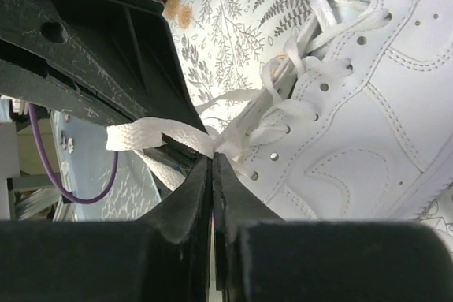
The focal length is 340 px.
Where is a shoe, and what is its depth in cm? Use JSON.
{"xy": [402, 79], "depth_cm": 14.5}
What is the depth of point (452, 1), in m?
0.136
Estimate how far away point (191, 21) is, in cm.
40.1
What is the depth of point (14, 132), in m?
2.460
